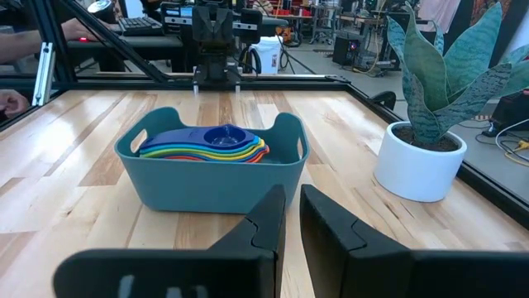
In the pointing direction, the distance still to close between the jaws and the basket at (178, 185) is 154 millimeters.
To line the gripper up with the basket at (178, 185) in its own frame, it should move 104 millimeters left and 77 millimeters down.
